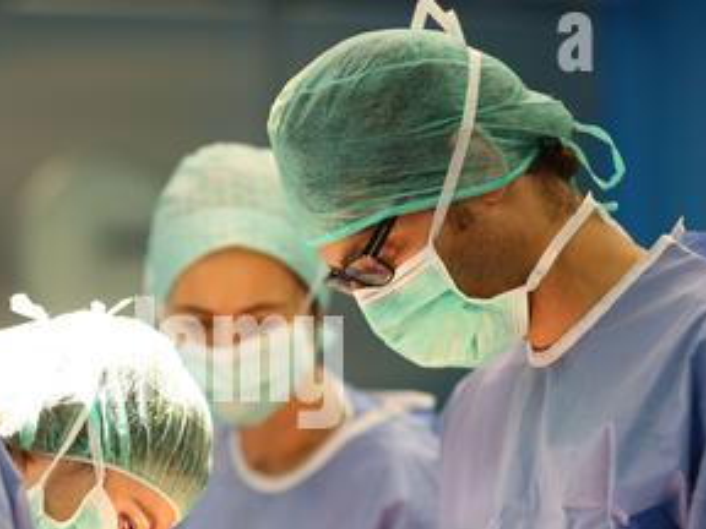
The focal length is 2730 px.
### what is distance of the green surgical cap at [403, 131] to the camera
roughly 7.1 feet

### Camera distance of the surgeon at [288, 449]?
roughly 9.5 feet

### Estimate the actual length of the surgical mask at [437, 295].
roughly 0.9 feet

